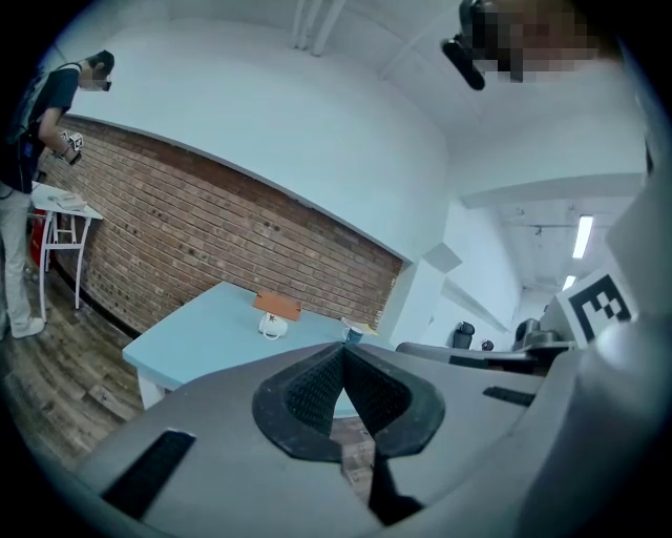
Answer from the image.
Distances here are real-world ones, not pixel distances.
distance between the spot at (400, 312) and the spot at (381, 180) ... 1012 mm
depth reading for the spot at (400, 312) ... 1163 mm
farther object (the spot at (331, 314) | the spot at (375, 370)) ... the spot at (331, 314)
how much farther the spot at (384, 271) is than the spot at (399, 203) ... 170 mm
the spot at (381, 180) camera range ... 1053 mm
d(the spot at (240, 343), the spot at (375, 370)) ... 525 mm
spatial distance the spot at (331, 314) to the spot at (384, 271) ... 563 mm
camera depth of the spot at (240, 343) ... 435 mm
